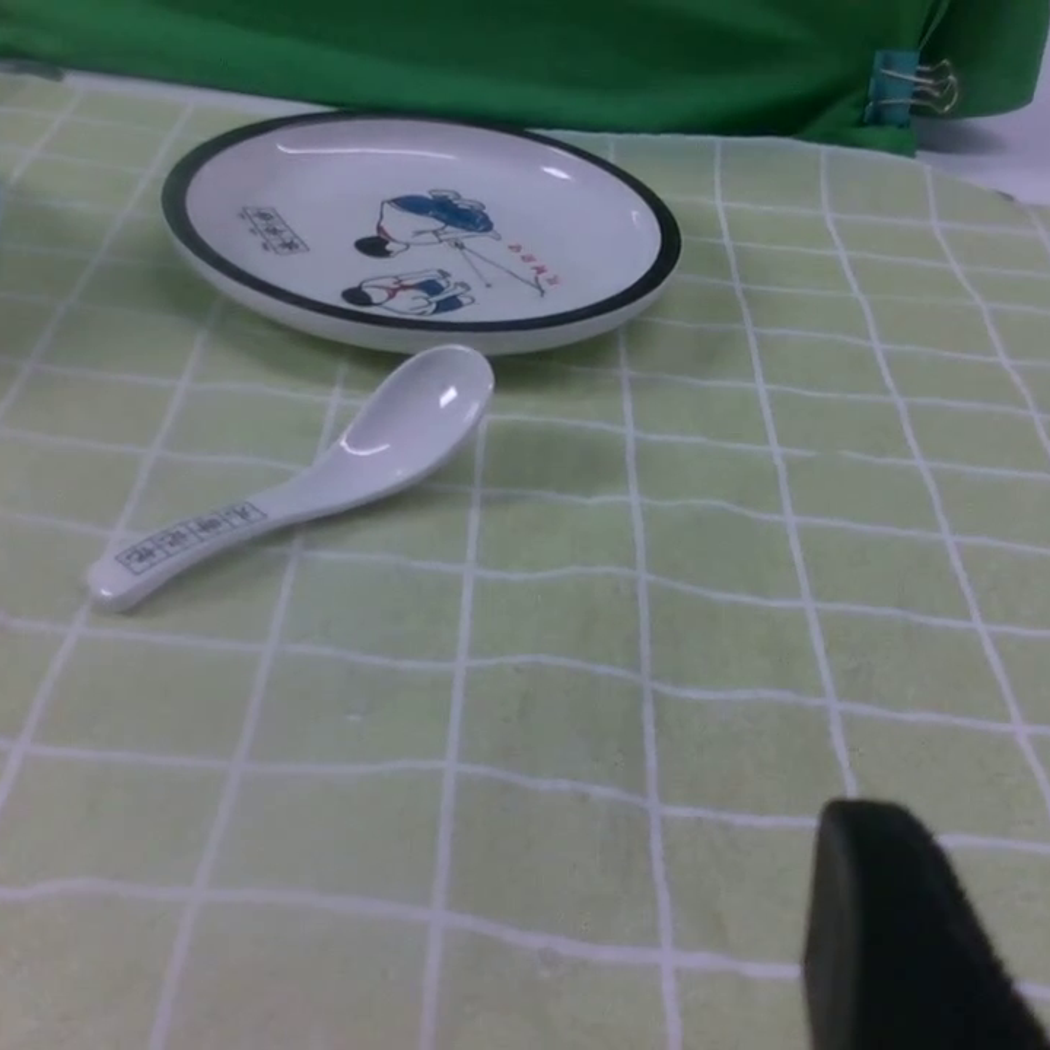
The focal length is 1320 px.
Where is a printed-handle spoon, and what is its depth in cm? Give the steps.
Position in the image: (309, 481)
Endpoints: (116, 608), (491, 370)
Apparent size = sqrt((491 - 116)^2 + (608 - 370)^2) = 444 px
Actual size ≈ 12.5 cm
Depth = focal length * actual size / apparent size = 1320 * 12.5 / 444 = 37.2 cm
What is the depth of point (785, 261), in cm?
54.2
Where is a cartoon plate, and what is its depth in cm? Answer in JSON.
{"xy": [426, 228], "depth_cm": 51.3}
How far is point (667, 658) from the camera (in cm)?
34.5
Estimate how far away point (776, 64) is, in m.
0.601
